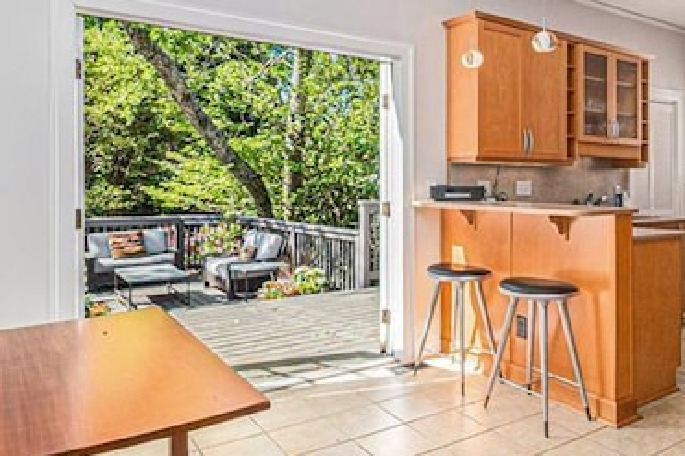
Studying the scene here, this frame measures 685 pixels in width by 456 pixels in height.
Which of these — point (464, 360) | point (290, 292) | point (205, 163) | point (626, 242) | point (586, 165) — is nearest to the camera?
point (626, 242)

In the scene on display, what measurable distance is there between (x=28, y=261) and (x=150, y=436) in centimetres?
201

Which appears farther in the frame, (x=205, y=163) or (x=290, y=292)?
(x=205, y=163)

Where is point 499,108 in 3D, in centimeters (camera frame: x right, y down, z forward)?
(112, -85, 386)

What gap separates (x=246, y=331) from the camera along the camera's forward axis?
16.8ft

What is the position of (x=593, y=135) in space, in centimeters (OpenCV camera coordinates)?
(211, -77, 446)

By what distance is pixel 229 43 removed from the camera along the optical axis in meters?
8.06

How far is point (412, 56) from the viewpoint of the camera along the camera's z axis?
12.6 ft

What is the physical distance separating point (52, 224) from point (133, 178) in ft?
21.0

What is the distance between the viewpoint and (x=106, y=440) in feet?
3.97

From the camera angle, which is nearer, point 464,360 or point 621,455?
point 621,455

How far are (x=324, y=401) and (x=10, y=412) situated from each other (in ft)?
7.31

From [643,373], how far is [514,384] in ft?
2.50

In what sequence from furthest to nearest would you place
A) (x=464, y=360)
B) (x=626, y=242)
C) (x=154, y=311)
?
(x=464, y=360) > (x=626, y=242) > (x=154, y=311)

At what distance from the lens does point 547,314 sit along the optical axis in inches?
118

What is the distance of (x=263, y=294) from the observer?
693cm

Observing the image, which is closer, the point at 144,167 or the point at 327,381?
the point at 327,381

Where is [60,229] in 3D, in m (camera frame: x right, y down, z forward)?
(-1.32, -0.01, 2.95)

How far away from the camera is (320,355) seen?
4.30 metres

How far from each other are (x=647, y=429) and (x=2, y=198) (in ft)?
10.8

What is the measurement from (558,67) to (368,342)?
2605mm

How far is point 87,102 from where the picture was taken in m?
8.04

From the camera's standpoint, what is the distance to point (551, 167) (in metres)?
4.67
